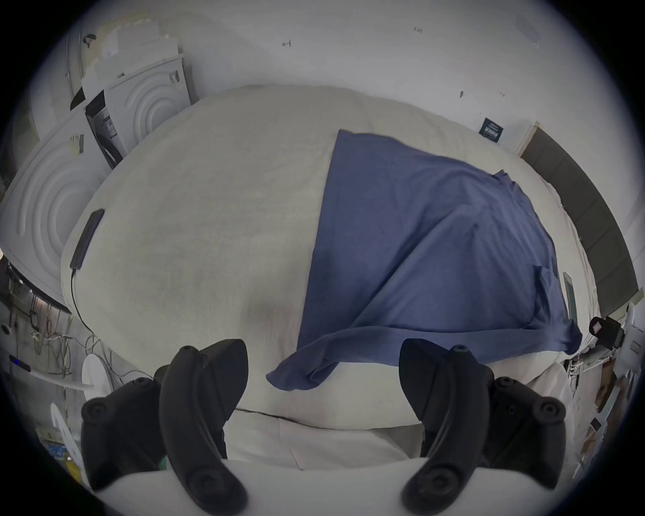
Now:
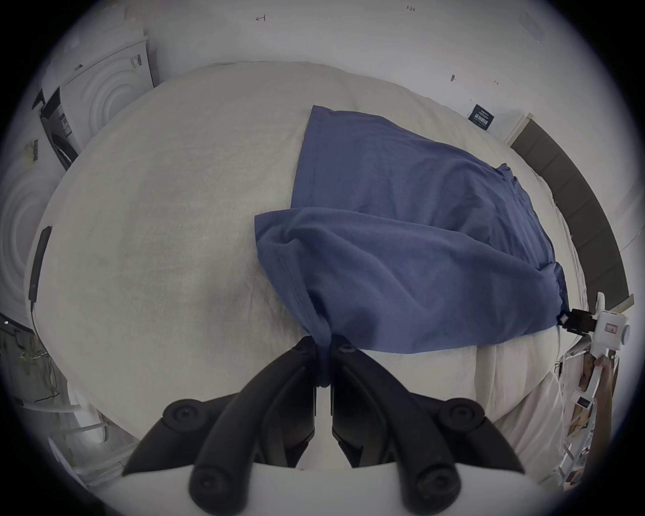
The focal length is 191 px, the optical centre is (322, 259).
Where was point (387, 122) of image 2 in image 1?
[396, 142]
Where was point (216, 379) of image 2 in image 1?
[269, 305]
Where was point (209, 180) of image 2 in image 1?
[266, 182]
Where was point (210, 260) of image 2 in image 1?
[271, 230]
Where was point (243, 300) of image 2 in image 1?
[294, 254]
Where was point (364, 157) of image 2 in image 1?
[377, 169]
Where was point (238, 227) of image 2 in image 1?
[290, 211]
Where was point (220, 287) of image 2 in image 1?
[278, 246]
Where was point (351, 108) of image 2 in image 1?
[368, 131]
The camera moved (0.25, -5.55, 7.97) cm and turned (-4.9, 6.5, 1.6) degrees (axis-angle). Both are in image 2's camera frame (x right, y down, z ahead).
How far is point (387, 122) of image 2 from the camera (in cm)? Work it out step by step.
Same point in image 1: (396, 142)
Lens distortion: too large to triangulate
Estimated depth: about 28.2 cm
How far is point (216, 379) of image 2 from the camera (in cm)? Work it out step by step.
Same point in image 1: (269, 305)
Lens distortion: too large to triangulate
Estimated depth: about 11.1 cm
